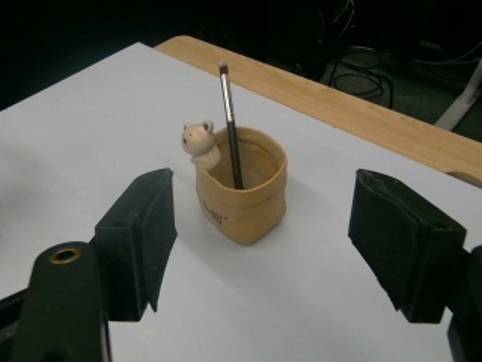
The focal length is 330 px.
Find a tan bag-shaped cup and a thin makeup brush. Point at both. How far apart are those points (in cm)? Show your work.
Tan bag-shaped cup: pixel (244, 211), depth ≈ 25.5 cm
Thin makeup brush: pixel (225, 79), depth ≈ 27.1 cm
Difference across the image ≈ 11.0 cm
Depth difference = 27.1 − 25.5 = 1.6 cm
Straight-line distance = √(difference across the image² + depth difference²) = √(11.0² + 1.6²) = 11.1 cm
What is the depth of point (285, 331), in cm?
24.4
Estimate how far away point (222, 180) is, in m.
0.31
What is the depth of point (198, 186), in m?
0.28
